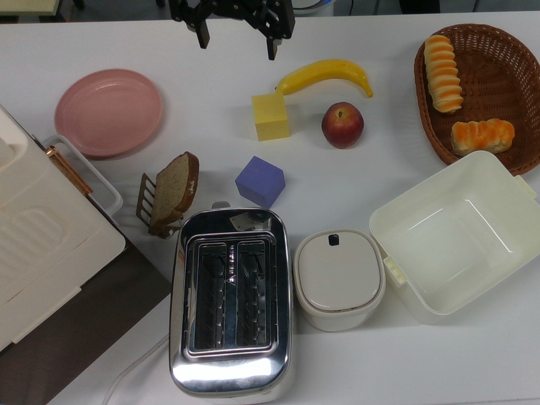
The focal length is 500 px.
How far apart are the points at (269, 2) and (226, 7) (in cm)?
5.3
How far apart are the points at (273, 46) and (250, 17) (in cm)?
5.8
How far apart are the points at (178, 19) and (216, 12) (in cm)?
5.6
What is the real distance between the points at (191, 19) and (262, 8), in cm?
9.1
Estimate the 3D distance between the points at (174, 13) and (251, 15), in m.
0.10
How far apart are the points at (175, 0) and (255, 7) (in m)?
0.10
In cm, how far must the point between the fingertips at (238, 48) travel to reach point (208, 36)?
4.4
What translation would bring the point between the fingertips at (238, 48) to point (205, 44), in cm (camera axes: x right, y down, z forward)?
-4.3, -0.3, -0.7
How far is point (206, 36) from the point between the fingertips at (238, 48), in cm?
4.4
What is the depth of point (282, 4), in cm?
57.9
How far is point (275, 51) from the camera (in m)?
0.66
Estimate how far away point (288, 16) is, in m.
0.62
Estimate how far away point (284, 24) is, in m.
0.60
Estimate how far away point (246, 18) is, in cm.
60.1
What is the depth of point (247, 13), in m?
0.59
